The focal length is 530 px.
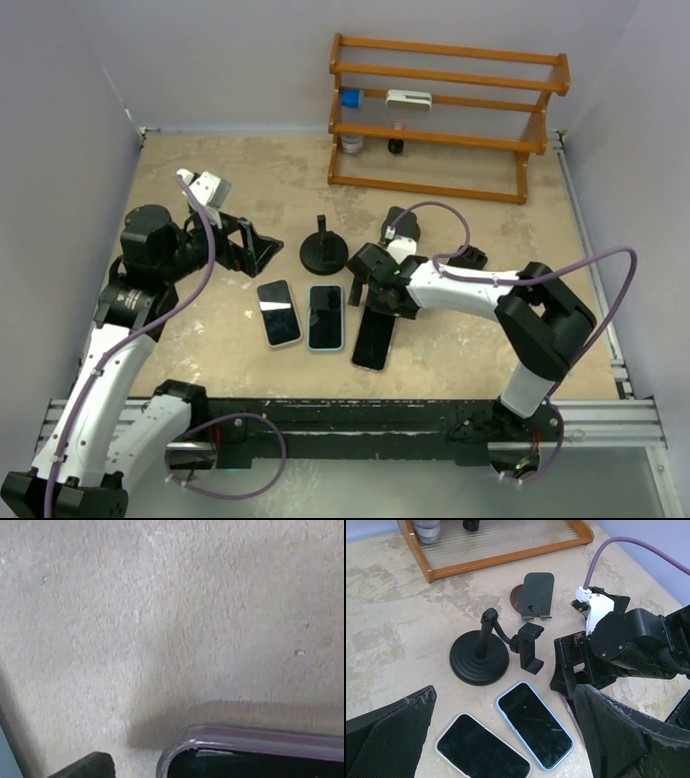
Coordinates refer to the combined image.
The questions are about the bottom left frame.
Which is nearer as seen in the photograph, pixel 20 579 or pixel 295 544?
pixel 295 544

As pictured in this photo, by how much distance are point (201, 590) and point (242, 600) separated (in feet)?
0.037

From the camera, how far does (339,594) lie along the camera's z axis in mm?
132

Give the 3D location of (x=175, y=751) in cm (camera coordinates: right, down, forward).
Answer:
(0.1, 2.9, 15.1)

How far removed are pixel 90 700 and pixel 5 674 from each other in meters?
0.026

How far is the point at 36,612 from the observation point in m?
0.158

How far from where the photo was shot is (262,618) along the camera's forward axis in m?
0.140

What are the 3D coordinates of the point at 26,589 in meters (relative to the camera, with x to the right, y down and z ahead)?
(-0.038, -0.016, 0.156)

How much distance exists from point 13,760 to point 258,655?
0.082 metres

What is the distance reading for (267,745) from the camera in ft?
0.471

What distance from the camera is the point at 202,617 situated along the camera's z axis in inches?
5.68

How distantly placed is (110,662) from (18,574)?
0.110 feet

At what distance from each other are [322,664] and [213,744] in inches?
1.45

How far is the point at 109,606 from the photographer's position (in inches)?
5.94

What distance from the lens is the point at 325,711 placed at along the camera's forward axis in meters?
0.142

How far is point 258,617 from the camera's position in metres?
0.140

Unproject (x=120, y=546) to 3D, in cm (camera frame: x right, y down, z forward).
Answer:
(-1.2, -2.6, 14.5)

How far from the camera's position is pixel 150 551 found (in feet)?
0.469

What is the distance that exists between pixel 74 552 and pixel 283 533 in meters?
0.055
